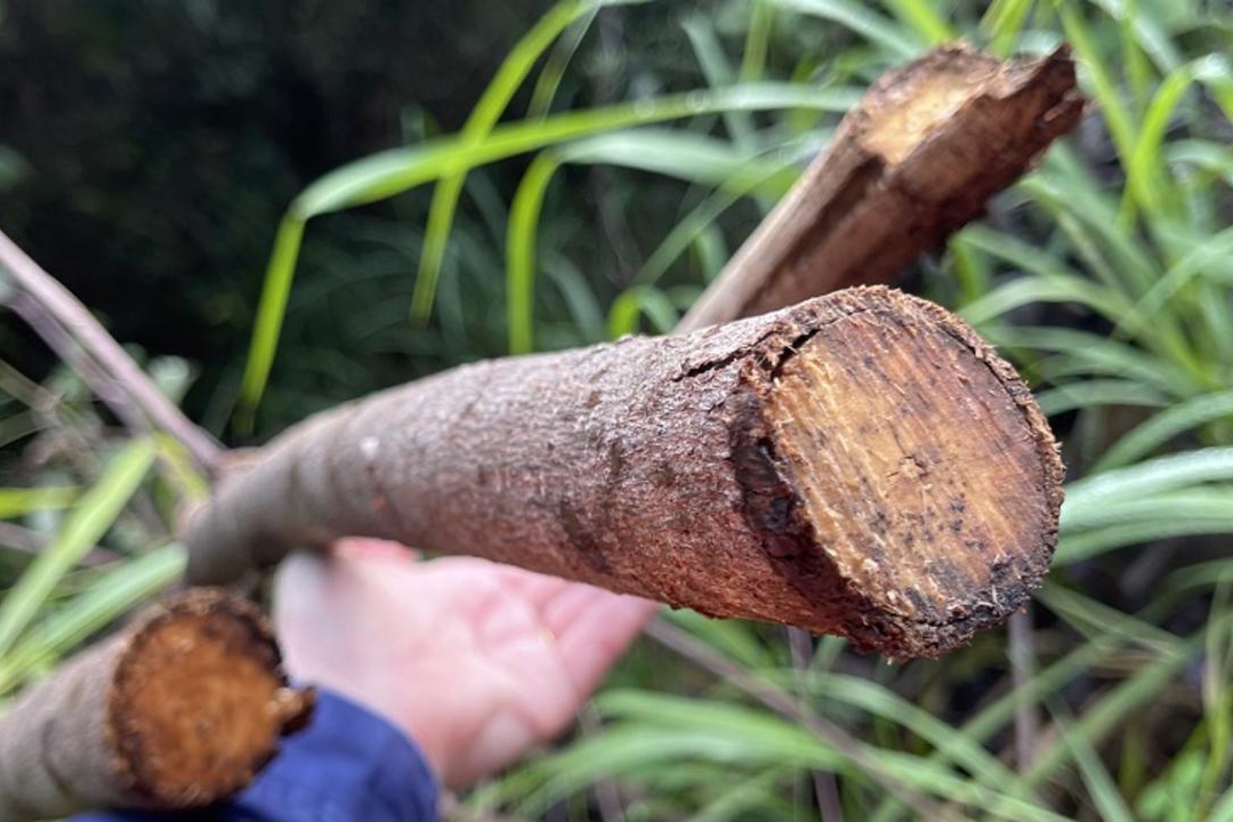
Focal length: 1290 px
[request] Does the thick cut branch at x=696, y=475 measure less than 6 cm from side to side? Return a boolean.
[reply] True
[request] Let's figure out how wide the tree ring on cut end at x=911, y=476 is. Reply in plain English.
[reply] I'd put it at 4.8 cm.
